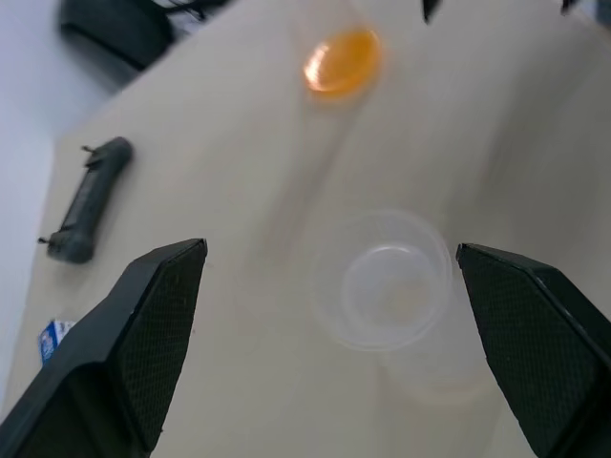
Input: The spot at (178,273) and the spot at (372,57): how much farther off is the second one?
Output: 33.9 centimeters.
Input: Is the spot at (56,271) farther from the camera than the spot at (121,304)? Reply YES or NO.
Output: YES.
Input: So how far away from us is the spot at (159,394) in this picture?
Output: 7.0 centimeters.
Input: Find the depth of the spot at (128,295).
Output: 6.6 centimeters.
